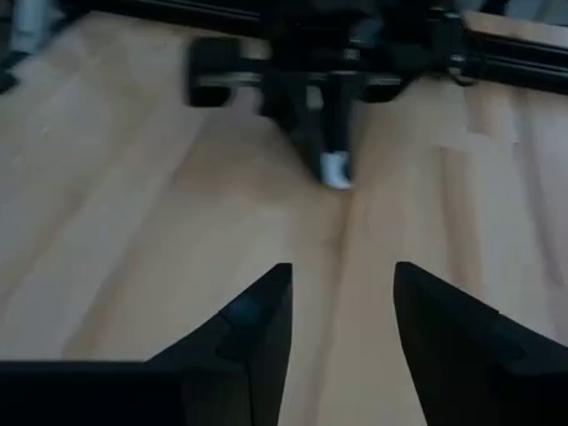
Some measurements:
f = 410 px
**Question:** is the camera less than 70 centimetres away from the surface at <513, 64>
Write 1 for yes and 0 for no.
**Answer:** 1

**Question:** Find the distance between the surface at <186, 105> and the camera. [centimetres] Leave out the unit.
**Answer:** 36.3

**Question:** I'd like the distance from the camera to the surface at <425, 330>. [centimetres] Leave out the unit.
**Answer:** 8.3

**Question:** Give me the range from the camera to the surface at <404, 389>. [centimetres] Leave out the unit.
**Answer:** 21.3

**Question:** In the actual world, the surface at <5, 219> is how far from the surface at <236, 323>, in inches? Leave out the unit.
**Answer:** 10.5

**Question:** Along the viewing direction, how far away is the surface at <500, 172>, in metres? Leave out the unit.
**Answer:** 0.328

